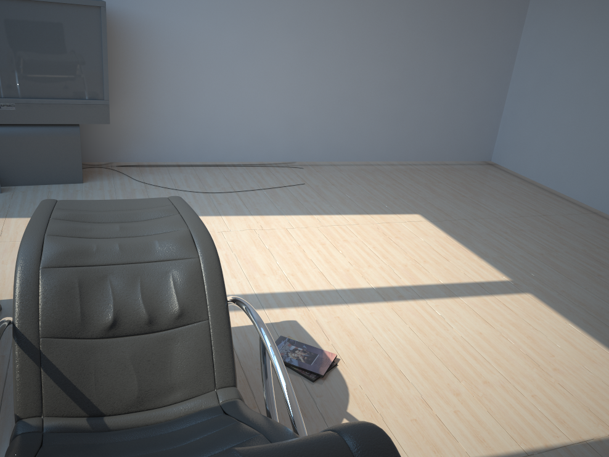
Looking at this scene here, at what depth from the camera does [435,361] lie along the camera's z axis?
2.79 metres

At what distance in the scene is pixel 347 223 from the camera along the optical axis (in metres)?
4.40

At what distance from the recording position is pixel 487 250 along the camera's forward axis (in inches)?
165

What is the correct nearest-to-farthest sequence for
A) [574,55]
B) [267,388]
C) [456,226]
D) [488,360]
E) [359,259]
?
[267,388]
[488,360]
[359,259]
[456,226]
[574,55]

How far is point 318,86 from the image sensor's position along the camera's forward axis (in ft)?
18.1

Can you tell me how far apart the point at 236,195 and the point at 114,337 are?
2.94 m

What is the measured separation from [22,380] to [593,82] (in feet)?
17.9

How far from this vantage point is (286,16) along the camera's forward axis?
16.8 feet

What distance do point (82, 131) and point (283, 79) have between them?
6.35 ft

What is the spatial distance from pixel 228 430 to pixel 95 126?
413 cm

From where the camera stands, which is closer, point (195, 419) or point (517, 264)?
point (195, 419)

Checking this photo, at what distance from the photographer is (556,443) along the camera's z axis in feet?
7.64

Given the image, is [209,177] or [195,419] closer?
[195,419]

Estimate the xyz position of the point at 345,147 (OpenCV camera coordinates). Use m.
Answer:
(0.44, -0.87, 5.90)

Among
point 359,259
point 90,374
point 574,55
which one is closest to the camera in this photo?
point 90,374

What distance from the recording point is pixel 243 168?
18.0ft

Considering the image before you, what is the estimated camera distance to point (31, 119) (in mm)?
4297

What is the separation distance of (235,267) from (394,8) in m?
3.41

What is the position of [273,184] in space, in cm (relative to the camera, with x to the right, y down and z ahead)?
(-28, -41, 511)

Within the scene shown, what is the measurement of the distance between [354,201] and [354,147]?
3.96 ft

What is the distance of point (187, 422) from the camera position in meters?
1.71

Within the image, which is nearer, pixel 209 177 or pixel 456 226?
pixel 456 226

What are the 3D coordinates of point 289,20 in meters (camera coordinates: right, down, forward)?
(-0.14, -1.96, 5.15)
